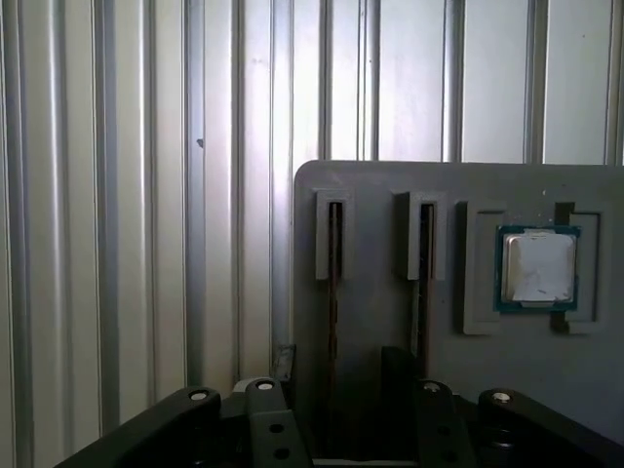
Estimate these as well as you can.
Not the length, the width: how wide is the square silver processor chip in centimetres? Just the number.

3.2

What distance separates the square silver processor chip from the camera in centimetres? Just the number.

16.2

